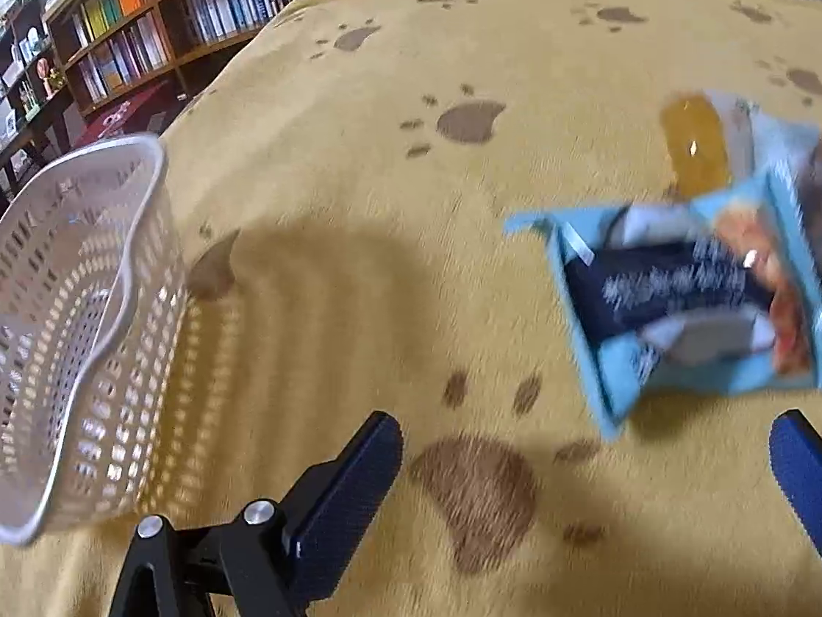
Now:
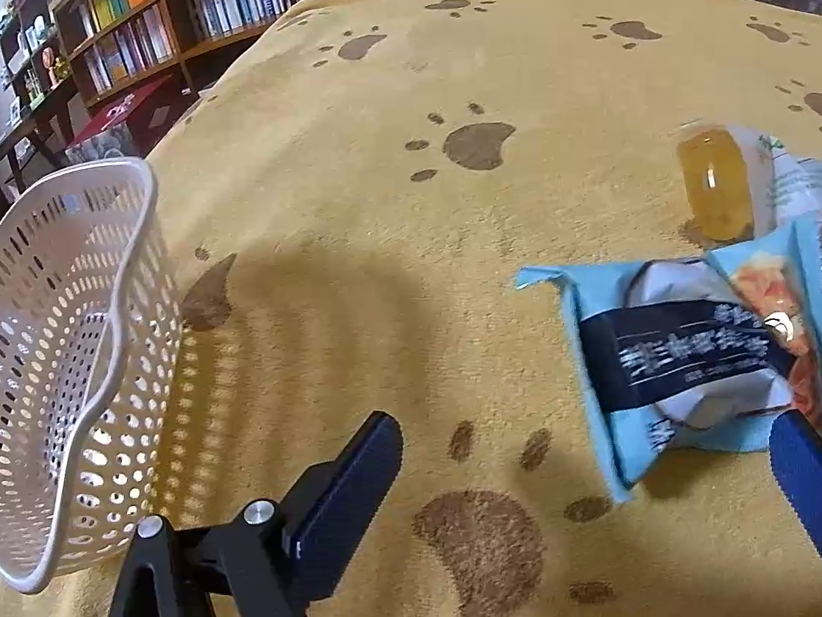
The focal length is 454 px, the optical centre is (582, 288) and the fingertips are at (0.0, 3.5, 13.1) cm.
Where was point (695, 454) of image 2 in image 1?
[684, 398]
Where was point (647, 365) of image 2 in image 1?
[629, 299]
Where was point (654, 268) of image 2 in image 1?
[634, 209]
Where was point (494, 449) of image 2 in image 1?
[487, 395]
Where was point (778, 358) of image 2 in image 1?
[758, 293]
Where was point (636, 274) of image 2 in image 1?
[616, 215]
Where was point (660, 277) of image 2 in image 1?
[639, 217]
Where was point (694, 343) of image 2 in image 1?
[674, 277]
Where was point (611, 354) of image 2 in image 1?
[595, 288]
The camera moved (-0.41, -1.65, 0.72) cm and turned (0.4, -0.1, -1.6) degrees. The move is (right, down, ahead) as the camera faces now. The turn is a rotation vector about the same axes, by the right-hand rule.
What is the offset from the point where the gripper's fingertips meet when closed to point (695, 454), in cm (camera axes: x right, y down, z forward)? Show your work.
In image 1: (684, 398)
Lens distortion: too large to triangulate
Depth by eye ≈ 14.3 cm
Right of the camera ≈ 3.8 cm
Down from the camera ≈ 5.6 cm
From the fingertips = (right, down, depth) − fingertips = (3.8, 5.6, 14.3) − (0.0, 3.5, 13.1) = (3.8, 2.1, 1.2) cm
Between the fingers? no
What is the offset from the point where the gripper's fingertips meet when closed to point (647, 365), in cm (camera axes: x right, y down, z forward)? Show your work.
In image 1: (629, 299)
Lens distortion: small
Corrected for the turn = (629, 299) rotated by (-0.4, 0.1, 1.6) degrees = (629, 303)
Disparity in y = 303 − 365 = -62 px
Pixels from centre = 303 − 288 = 15 px
Depth = (focal length × move down − pixels from centre × move ahead) / disparity = (454 × (-1.65) − 15 × 0.72) / (-62) = (-749.1 − 10.8) / (-62) = -759.9 / (-62) = 12.3 cm
Right of the camera = (x − centre x) × depth / focal length = (647 − 582) × 12.3 / 454 = 1.8 cm
Down from the camera = (y − centre y) × depth / focal length = (365 − 288) × 12.3 / 454 = 2.1 cm
From the fingertips = (right, down, depth) − fingertips = (1.8, 2.1, 12.3) − (0.0, 3.5, 13.1) = (1.8, -1.4, -0.8) cm
Between the fingers? maybe
